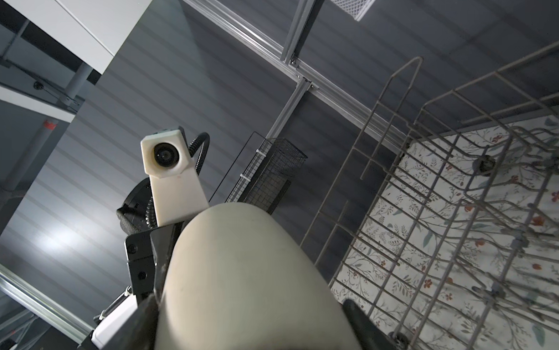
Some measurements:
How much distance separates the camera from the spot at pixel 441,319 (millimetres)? The spot at pixel 441,319 sits about 411 mm away.
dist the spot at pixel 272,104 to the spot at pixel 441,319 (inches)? roughly 25.2 in
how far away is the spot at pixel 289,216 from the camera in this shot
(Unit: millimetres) The spot at pixel 289,216 sits about 797 mm away.
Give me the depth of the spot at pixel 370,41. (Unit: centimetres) Maybe 57.4 cm.
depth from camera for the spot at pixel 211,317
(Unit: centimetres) That's 6.4 cm.
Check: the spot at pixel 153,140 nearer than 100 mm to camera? Nope
